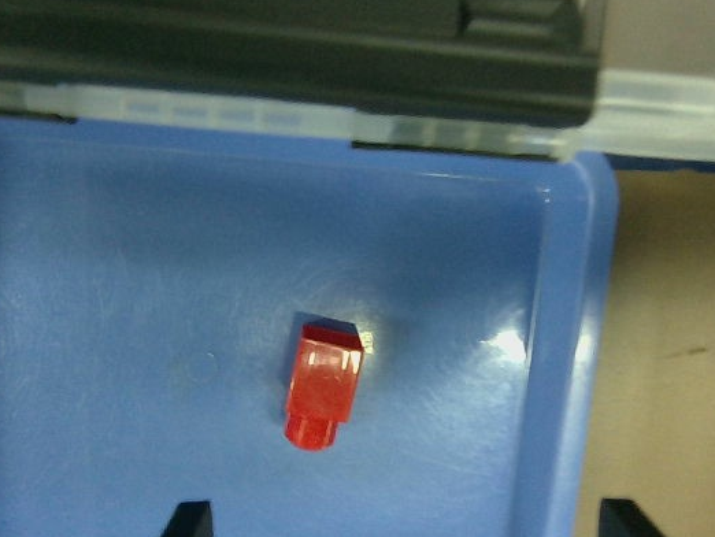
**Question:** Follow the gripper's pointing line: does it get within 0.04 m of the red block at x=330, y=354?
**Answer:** yes

